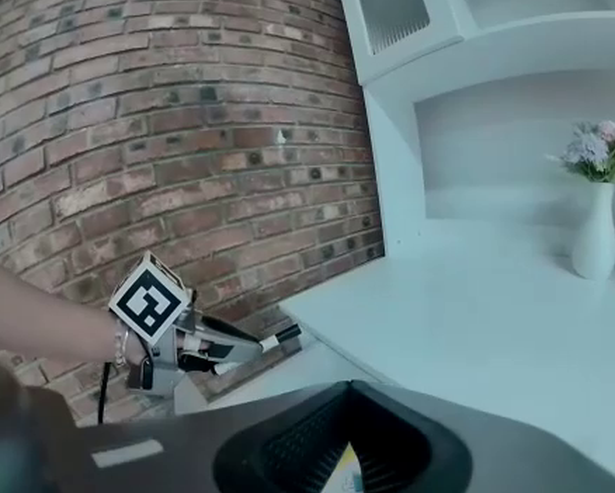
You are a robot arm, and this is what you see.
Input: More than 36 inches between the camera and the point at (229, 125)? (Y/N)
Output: N
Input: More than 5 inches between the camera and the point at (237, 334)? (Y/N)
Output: Y
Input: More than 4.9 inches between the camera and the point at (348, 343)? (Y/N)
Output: Y
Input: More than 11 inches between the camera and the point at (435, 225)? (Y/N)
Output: Y
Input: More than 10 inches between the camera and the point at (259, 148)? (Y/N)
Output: Y
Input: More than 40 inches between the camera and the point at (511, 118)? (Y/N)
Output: N
